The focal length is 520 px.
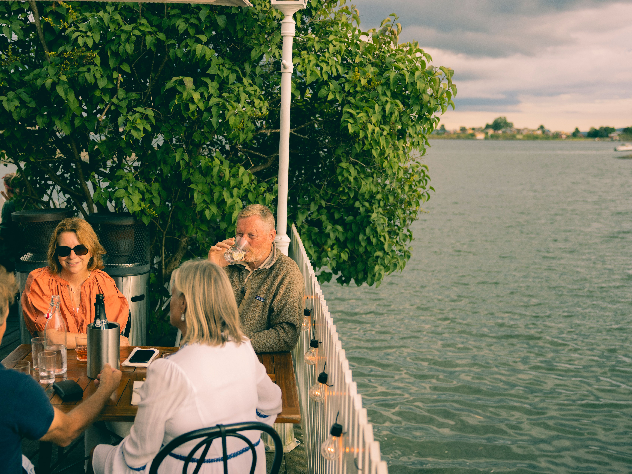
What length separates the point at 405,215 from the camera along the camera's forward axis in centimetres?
665

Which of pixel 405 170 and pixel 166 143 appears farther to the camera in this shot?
pixel 405 170

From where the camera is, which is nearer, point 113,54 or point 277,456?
point 277,456

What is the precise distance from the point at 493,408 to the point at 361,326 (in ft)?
13.7

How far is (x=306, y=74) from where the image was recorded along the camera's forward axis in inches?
208

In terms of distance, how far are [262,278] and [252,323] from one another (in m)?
0.30

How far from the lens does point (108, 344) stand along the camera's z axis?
2.58 metres

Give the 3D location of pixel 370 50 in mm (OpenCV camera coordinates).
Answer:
(588, -2025, 5702)

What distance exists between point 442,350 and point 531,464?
13.2 ft

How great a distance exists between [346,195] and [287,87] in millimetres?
1730

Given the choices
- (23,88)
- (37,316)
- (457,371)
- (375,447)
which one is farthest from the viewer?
(457,371)

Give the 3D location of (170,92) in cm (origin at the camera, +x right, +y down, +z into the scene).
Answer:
(-139, -138, 497)

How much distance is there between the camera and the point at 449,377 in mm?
9251

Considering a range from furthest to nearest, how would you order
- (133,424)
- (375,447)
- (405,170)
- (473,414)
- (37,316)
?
(473,414)
(405,170)
(37,316)
(133,424)
(375,447)

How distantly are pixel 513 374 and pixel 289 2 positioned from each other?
312 inches

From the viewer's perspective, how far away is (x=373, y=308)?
1345cm

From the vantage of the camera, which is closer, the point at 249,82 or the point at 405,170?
the point at 249,82

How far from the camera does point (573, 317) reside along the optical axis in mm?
13559

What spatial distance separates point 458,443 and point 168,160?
5.25 metres

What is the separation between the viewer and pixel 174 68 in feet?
16.2

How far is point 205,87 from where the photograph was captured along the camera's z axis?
455cm

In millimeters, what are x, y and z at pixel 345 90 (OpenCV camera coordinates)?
(312, -1574, 5630)

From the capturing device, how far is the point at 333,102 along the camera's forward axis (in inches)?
233
